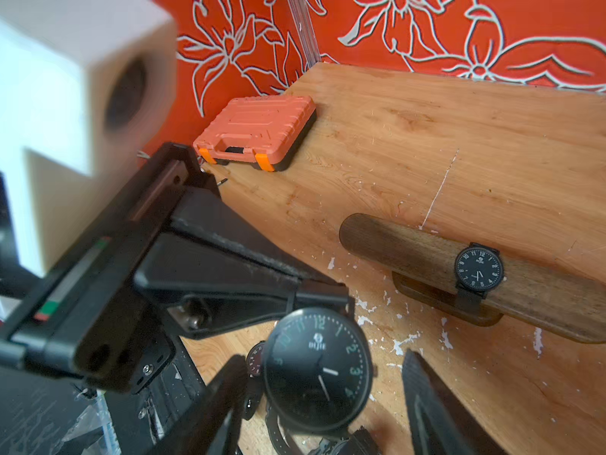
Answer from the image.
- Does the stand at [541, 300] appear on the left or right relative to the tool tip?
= right
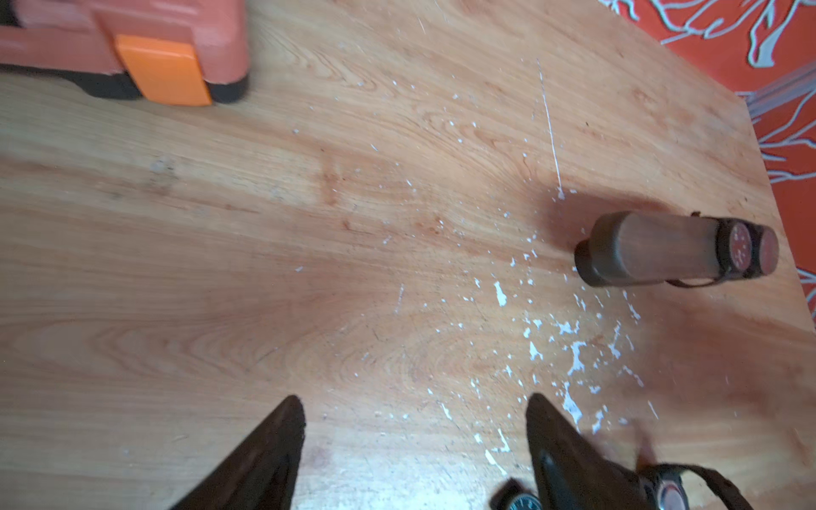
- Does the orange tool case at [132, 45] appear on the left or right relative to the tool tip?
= left
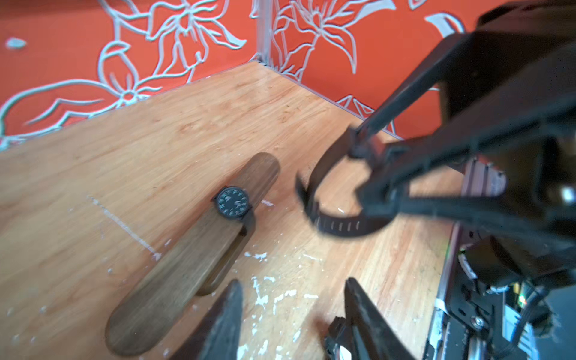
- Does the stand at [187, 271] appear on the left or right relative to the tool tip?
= left
